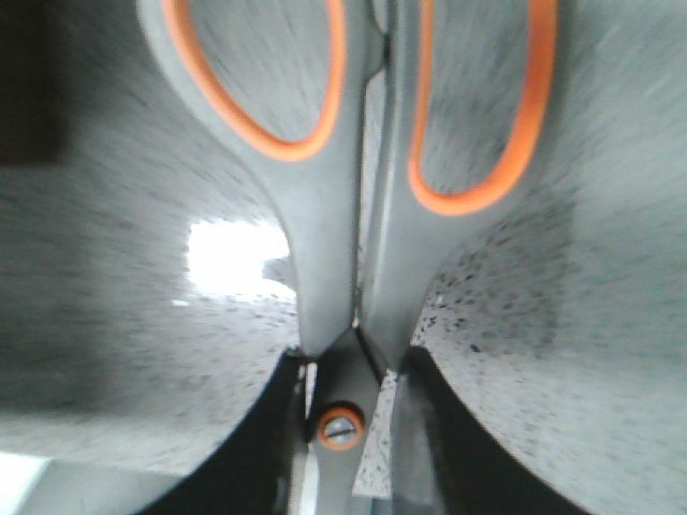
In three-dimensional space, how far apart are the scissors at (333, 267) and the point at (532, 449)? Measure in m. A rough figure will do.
Best guess: 0.16 metres.
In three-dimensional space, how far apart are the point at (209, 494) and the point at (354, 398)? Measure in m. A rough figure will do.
Best guess: 0.05 metres.
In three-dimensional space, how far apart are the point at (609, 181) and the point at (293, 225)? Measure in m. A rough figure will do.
Best guess: 0.16 metres.
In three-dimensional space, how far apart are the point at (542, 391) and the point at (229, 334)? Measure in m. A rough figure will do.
Best guess: 0.13 metres.
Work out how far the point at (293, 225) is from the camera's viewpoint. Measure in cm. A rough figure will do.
10 centimetres or so.
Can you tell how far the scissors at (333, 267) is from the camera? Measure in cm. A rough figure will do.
I'd estimate 10 centimetres.
